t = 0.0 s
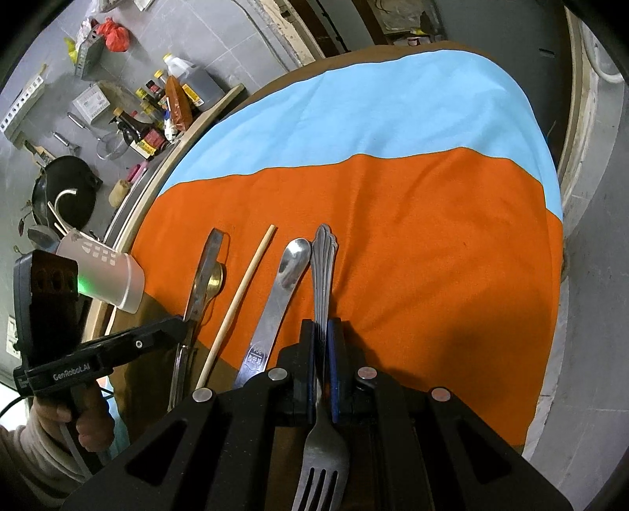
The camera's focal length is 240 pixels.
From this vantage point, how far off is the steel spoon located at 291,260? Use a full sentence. From the viewpoint of this photo, the steel spoon located at 291,260 is 5.8 inches away.
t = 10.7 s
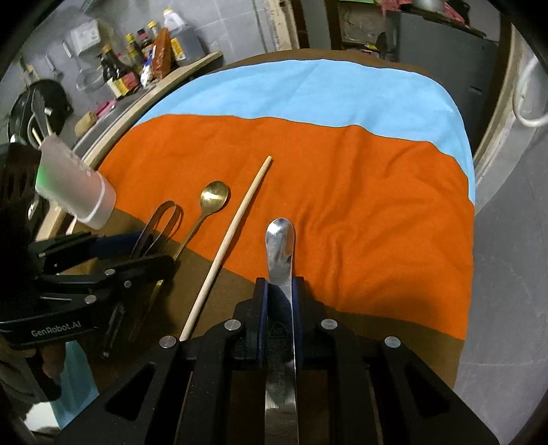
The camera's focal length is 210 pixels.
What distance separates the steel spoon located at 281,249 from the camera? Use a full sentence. Measured from the camera, the steel spoon located at 281,249 is 5.0 inches away.
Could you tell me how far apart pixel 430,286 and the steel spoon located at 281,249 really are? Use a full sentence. Taking depth into account, pixel 430,286 and the steel spoon located at 281,249 are 4.0 inches apart.
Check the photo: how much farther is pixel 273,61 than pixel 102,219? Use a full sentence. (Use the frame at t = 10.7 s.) The depth gap between pixel 102,219 and the farther pixel 273,61 is 2.6 inches.
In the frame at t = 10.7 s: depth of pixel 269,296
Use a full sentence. The estimated depth of pixel 269,296 from the camera is 4.6 inches.
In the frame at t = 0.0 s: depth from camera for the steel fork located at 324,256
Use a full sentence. The estimated depth of the steel fork located at 324,256 from the camera is 5.3 inches.
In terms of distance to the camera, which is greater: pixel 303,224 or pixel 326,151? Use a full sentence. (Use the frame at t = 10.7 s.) Checking pixel 303,224 against pixel 326,151, the farther from the camera turns out to be pixel 326,151.
